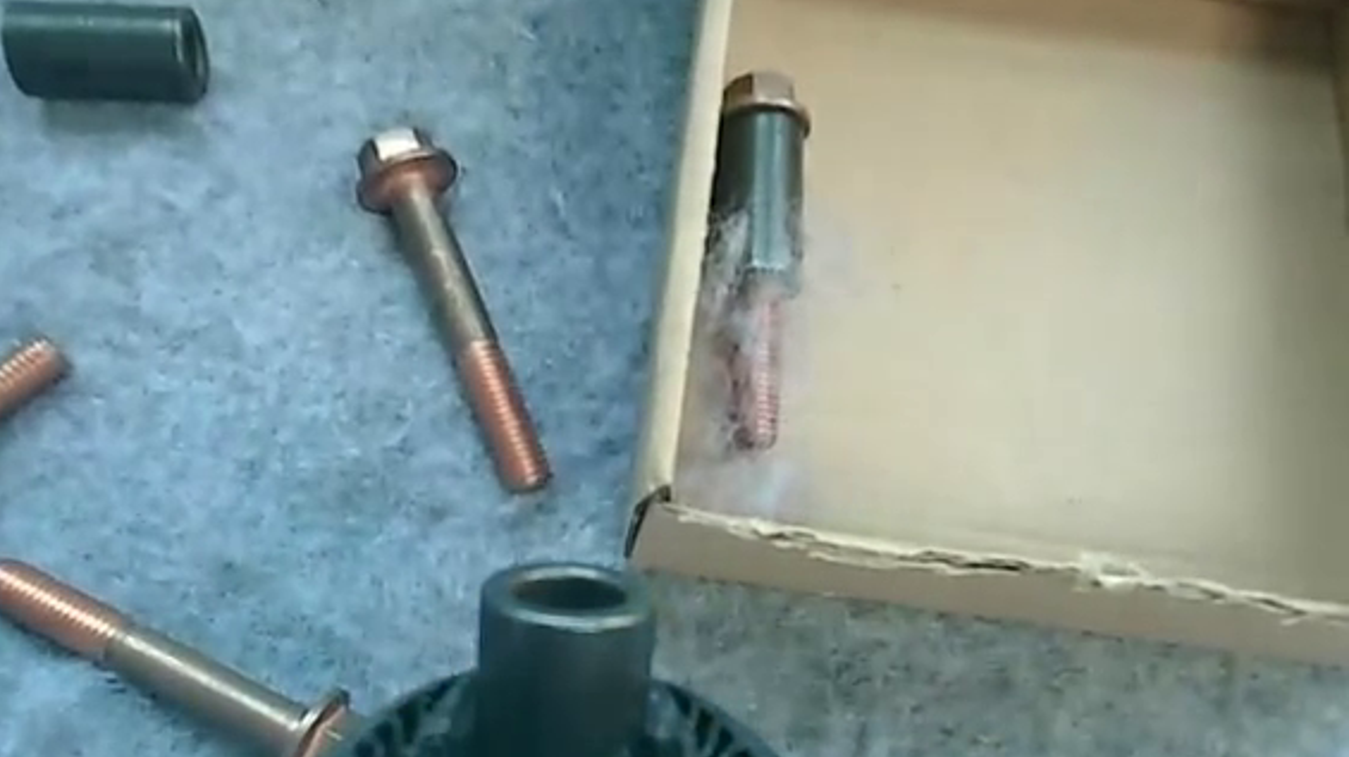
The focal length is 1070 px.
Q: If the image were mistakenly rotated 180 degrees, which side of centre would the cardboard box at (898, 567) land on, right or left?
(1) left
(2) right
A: 1
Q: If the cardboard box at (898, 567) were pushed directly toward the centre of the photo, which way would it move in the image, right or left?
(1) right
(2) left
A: 2
